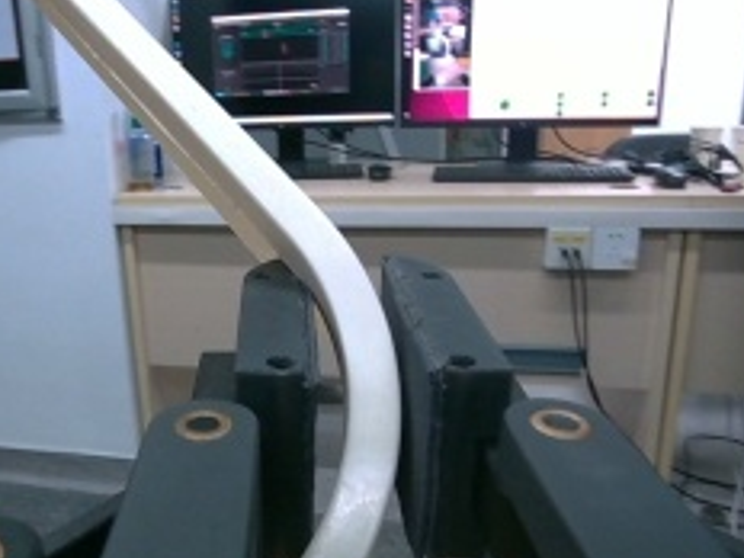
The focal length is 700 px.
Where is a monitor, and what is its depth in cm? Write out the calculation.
Position in the image: (533, 46)
Edge pixels: (401, 72), (666, 56)
Span in pixels = √((666 − 401)² + (72 − 56)²) = 265 px
Real span ≈ 58.6 cm
Depth = focal length × real span / span in pixels = 700 × 58.6 / 265 = 154.8 cm
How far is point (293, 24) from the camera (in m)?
1.762
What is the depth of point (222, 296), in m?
1.585
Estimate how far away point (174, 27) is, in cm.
184.1
